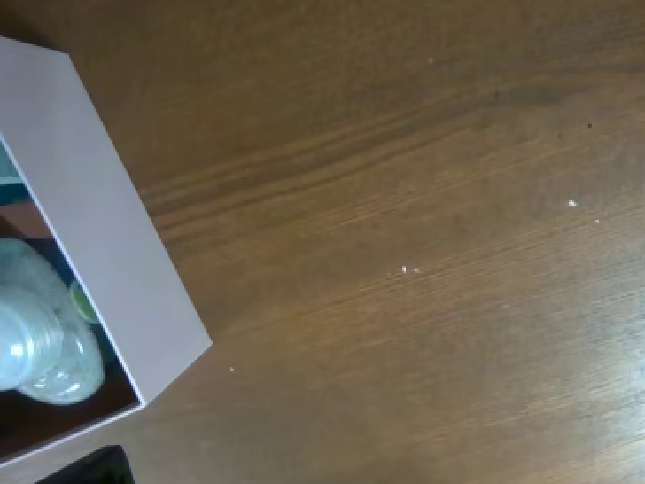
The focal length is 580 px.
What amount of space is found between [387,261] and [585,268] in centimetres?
12.1

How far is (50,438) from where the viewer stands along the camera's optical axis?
1.003ft

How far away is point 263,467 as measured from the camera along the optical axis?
386 millimetres

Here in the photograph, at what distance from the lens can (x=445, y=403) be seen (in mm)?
358

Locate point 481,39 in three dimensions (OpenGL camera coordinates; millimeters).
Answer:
(91, 115, -322)

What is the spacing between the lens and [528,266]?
336mm

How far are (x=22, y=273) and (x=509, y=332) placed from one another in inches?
10.22

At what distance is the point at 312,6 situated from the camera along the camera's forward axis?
0.335m

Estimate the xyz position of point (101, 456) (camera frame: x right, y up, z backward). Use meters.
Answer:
(-0.034, -0.034, -0.094)

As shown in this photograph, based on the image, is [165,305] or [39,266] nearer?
[39,266]

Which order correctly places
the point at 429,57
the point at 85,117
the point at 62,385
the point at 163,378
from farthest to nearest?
the point at 85,117 → the point at 429,57 → the point at 163,378 → the point at 62,385

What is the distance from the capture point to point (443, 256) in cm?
34.3

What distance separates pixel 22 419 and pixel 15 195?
0.143 meters

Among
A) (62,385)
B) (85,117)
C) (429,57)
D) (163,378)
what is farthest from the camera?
(85,117)

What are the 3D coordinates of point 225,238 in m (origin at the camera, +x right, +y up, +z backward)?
(-0.057, 0.002, -0.364)

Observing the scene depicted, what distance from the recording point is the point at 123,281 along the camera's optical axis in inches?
12.28

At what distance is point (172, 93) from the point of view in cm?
35.6

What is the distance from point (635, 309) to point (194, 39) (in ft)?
1.011

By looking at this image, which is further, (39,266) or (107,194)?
(107,194)

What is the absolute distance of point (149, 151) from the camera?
364 millimetres

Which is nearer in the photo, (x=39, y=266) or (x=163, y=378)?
(x=39, y=266)

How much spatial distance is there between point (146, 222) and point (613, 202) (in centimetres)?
27.9

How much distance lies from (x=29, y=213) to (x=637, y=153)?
33.2cm
